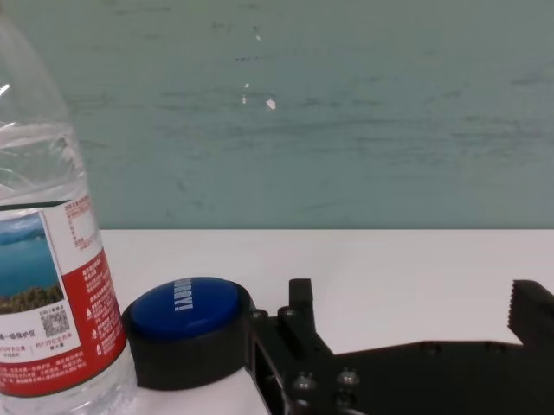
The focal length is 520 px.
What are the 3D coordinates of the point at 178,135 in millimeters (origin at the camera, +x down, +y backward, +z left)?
(-79, -520, 105)

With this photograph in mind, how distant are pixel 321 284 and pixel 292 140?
0.154m

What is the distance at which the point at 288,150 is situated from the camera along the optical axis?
0.494 m

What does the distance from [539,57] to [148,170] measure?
0.372 meters

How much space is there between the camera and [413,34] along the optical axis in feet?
1.414

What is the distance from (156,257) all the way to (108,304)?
0.234 meters

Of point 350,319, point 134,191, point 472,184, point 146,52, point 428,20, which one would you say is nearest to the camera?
point 350,319

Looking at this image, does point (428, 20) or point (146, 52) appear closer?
point (428, 20)

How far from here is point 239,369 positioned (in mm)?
304

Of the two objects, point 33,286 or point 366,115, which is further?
point 366,115

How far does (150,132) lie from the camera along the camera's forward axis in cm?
52.7

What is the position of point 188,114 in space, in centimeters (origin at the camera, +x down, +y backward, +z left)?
(-9.7, -50.9, 9.4)

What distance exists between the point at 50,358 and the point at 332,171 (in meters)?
0.314

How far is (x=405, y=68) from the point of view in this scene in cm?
44.2

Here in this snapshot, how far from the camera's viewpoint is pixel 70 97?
53.8 centimetres

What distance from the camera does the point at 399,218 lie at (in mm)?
488

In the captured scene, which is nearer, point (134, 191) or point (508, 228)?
point (508, 228)

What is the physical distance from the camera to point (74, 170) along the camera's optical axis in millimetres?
236

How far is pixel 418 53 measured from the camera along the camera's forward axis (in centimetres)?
43.5

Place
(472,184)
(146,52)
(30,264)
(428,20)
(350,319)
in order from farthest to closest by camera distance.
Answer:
(146,52) → (472,184) → (428,20) → (350,319) → (30,264)

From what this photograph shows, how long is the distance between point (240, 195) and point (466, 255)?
0.222m

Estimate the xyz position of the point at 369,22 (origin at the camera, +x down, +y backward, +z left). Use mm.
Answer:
(-160, -437, -70)

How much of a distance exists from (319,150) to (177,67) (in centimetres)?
15.6
